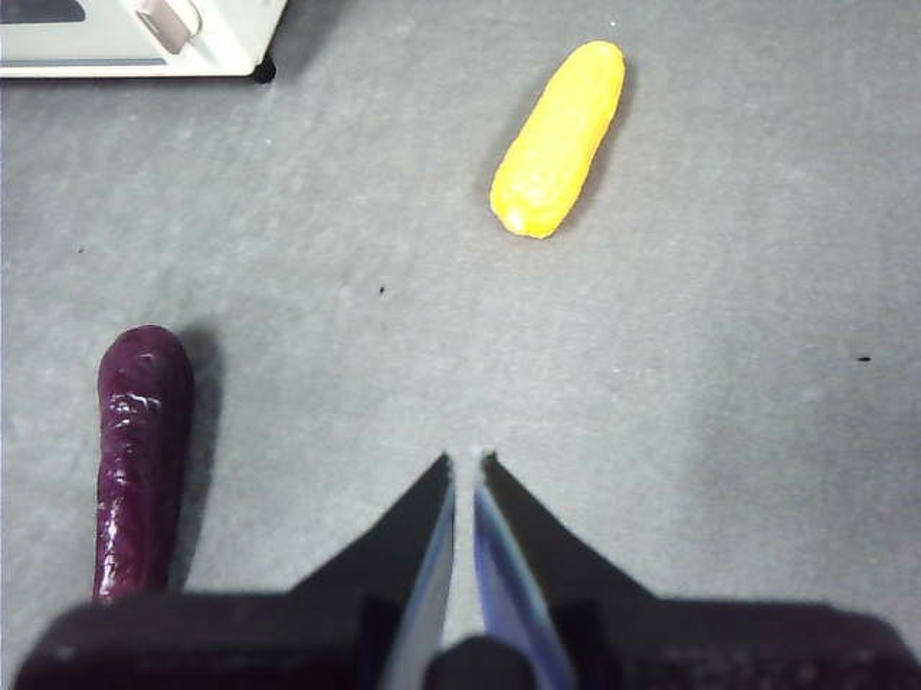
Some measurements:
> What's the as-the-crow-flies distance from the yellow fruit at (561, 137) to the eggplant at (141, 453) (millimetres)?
Looks like 262 millimetres.
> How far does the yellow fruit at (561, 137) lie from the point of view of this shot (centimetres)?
Close to 33.9 centimetres.
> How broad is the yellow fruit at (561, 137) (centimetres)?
It's about 4.2 centimetres across.
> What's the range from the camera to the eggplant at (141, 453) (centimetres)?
Maybe 31.4 centimetres.
